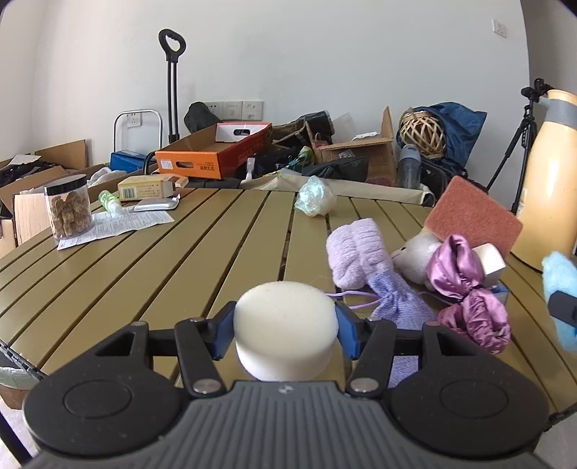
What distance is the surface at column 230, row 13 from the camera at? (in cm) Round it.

87

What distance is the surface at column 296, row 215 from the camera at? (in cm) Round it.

46

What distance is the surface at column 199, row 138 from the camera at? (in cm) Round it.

85

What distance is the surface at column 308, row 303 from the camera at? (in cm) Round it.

13

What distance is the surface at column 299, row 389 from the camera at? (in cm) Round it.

6

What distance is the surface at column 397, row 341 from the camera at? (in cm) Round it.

9

